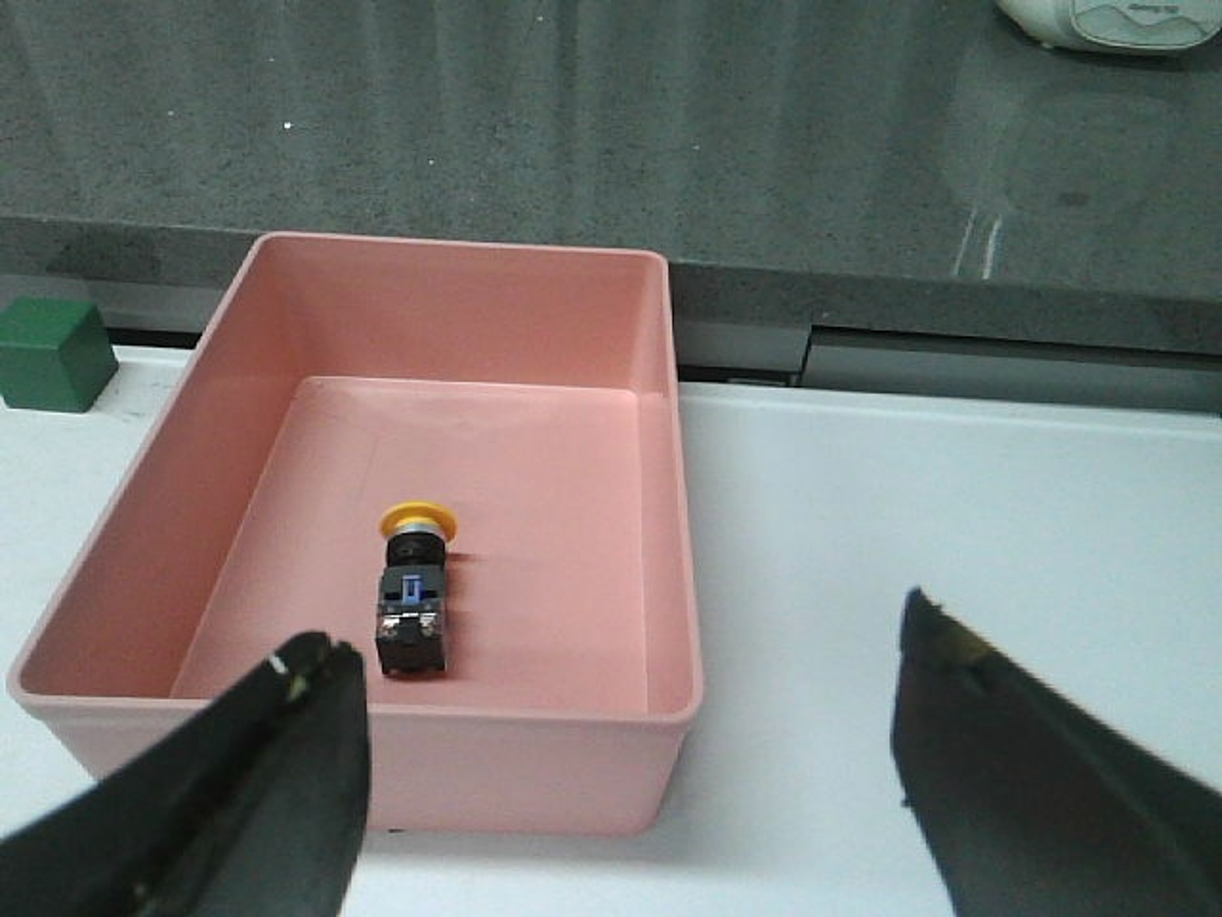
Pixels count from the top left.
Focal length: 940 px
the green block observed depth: 55.0 cm.
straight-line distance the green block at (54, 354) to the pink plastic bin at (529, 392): 27.7 cm.
